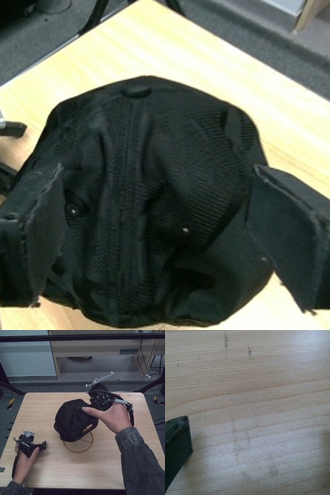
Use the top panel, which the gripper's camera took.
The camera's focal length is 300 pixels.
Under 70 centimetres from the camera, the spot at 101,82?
yep
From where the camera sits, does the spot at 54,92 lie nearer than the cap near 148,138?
nope
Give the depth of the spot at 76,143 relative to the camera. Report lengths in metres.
The camera is 0.150 metres from the spot at 76,143.
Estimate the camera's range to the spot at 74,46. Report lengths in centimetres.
Looks like 54.7 centimetres.
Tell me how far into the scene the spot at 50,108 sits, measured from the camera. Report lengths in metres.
Looks like 0.479 metres.
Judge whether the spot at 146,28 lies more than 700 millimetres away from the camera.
nope
